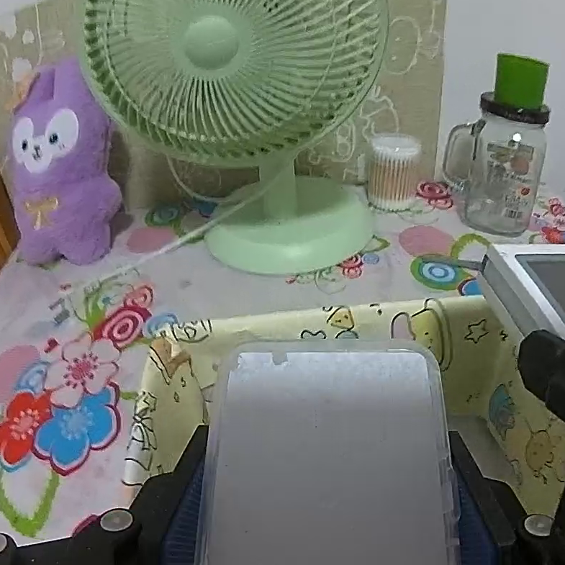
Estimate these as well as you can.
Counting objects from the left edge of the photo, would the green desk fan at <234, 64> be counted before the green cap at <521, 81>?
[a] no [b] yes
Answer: b
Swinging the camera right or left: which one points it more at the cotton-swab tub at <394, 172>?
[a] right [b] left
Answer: a
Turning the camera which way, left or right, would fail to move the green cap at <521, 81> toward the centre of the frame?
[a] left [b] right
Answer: a
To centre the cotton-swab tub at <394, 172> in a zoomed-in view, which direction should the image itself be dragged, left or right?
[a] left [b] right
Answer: a
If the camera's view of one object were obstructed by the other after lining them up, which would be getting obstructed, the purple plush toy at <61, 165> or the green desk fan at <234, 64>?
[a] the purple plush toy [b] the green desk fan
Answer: a
